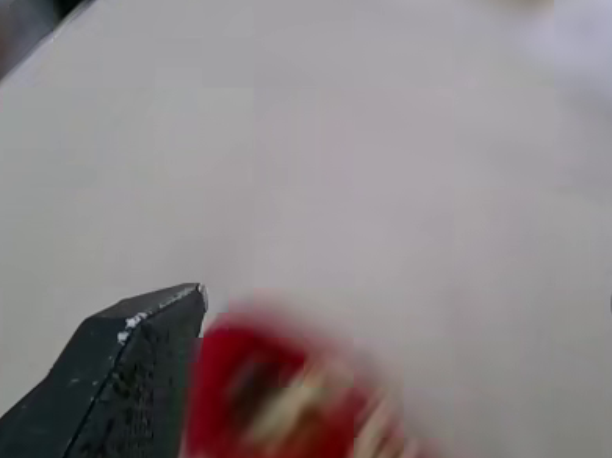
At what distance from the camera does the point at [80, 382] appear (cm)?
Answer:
Approximately 6.6 cm
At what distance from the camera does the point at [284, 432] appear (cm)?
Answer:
Approximately 19.0 cm
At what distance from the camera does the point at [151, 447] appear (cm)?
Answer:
Approximately 7.7 cm
